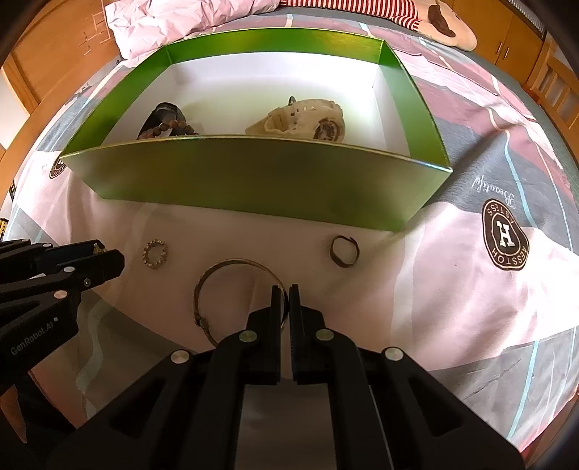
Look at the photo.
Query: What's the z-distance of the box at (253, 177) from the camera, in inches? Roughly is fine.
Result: Looks like 5 inches.
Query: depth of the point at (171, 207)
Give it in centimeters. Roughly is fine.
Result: Depth: 16 centimeters.
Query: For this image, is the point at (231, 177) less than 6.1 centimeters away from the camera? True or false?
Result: False
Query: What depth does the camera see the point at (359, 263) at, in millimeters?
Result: It's about 141 millimeters away.
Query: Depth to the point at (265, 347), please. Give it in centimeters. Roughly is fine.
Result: The point at (265, 347) sits about 7 centimeters away.
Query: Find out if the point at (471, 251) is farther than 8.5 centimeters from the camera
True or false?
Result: True
